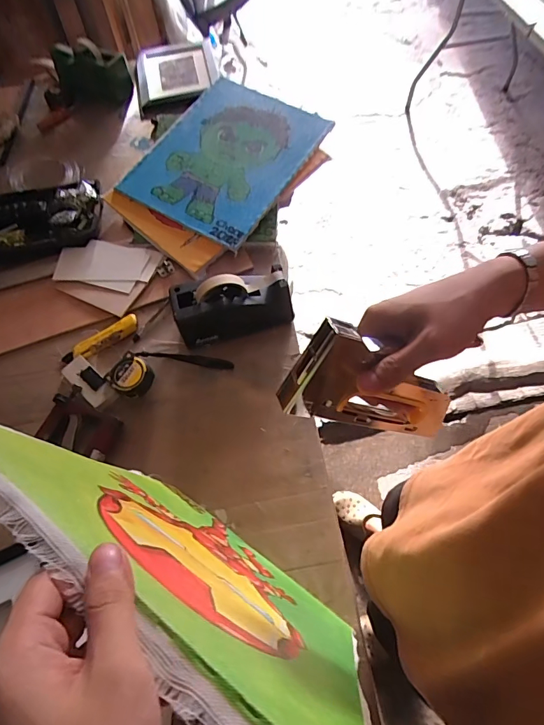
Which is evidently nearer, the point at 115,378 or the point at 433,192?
the point at 115,378

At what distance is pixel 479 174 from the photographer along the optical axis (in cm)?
199.8

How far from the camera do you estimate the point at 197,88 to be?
3.673 ft

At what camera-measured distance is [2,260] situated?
85.2 centimetres

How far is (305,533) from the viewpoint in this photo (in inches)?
23.76

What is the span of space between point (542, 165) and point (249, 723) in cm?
249.4

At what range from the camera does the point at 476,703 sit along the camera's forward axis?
34.9 cm

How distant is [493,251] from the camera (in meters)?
1.795

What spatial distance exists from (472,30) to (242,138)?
2042 millimetres

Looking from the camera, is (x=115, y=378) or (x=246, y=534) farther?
(x=115, y=378)

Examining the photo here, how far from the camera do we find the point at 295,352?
72.8 cm

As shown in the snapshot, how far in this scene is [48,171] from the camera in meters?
1.004

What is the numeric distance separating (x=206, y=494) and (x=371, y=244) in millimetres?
1503

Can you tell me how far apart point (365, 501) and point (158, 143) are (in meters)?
1.134

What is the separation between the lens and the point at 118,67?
3.588 feet

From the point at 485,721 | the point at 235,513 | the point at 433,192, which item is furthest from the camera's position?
the point at 433,192

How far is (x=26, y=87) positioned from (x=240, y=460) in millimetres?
1199

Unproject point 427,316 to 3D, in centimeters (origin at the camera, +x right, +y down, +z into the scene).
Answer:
(11.2, -3.3, 29.9)

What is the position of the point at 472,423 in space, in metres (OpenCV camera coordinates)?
(0.690, 0.212, 1.433)

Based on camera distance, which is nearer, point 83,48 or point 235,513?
point 235,513

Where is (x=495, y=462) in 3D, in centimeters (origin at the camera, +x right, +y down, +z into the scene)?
(22.6, 10.1, 42.1)

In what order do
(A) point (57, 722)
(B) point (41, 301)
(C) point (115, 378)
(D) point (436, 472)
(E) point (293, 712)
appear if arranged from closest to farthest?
(A) point (57, 722) < (E) point (293, 712) < (D) point (436, 472) < (C) point (115, 378) < (B) point (41, 301)

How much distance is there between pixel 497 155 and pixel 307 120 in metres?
1.579
